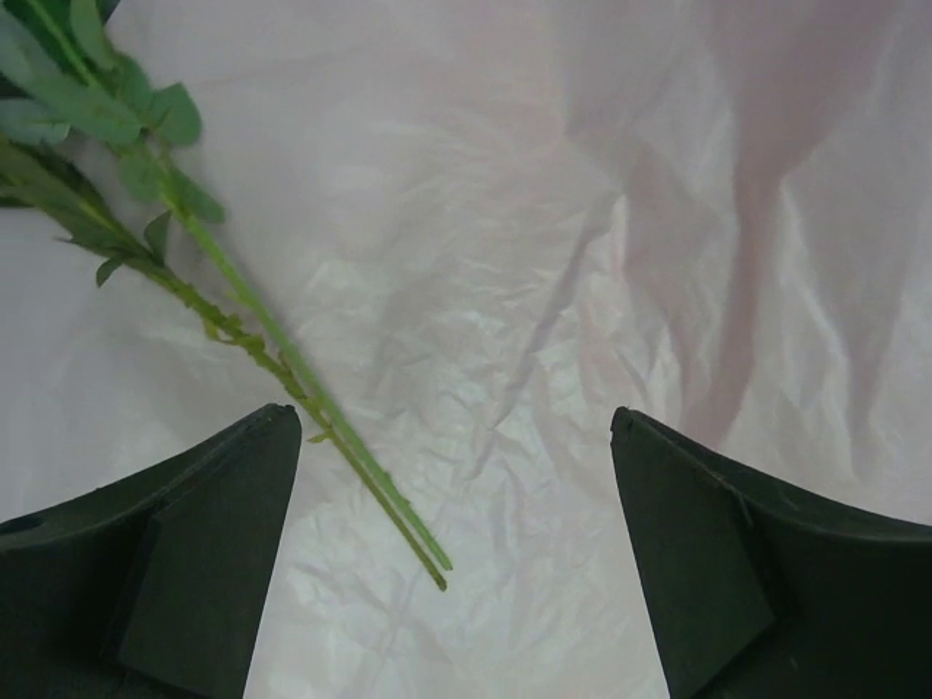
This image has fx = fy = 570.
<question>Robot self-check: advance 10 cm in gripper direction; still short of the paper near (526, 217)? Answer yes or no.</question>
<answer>yes</answer>
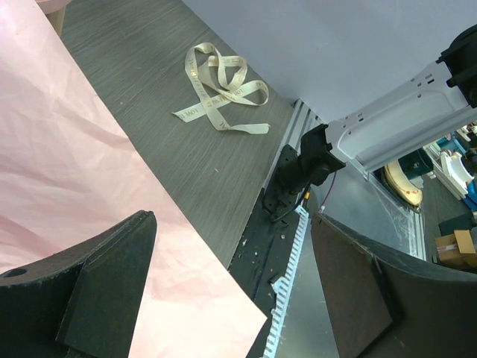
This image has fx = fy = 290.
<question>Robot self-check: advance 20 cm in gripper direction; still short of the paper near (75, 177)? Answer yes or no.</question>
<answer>no</answer>
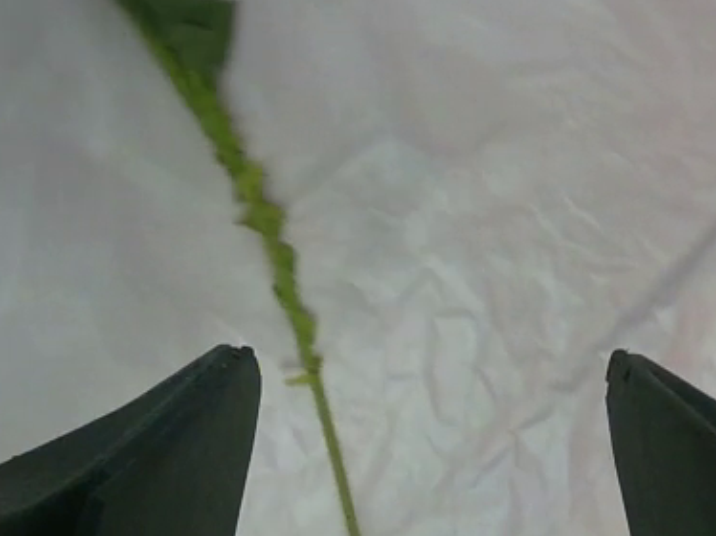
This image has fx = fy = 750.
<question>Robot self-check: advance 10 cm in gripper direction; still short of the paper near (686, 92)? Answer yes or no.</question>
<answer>yes</answer>
